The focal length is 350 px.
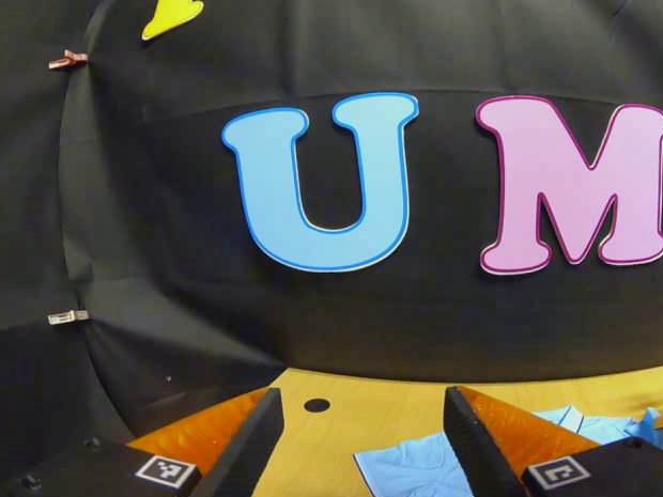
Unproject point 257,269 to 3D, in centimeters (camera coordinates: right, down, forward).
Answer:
(-14.4, 4.7, 64.6)

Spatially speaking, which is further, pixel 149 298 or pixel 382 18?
pixel 149 298

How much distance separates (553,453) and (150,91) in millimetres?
848

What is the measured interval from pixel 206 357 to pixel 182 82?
69.3 centimetres

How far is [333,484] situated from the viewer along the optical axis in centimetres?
40.4

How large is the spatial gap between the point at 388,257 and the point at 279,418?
0.444 m

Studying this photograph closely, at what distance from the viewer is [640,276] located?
1.365 feet

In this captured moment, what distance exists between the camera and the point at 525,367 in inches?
22.25

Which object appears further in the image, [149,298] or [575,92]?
[149,298]

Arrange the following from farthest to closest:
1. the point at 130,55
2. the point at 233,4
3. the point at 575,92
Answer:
the point at 130,55
the point at 233,4
the point at 575,92

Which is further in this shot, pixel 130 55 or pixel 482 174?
pixel 130 55

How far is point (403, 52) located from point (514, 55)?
0.569ft

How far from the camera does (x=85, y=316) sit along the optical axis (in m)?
0.673

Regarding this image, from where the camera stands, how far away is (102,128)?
0.676 m

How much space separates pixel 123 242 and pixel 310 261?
49.4 centimetres

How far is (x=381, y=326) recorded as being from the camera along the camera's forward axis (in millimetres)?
626

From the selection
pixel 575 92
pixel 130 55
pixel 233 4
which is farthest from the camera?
pixel 130 55

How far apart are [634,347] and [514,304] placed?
324mm

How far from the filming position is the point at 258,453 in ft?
0.348

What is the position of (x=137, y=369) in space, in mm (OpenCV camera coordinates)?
(-496, 344, 714)

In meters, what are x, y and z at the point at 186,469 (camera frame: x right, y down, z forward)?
(-0.043, 0.070, 0.071)

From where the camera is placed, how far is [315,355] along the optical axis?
710 mm

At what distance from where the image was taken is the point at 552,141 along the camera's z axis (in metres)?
0.411
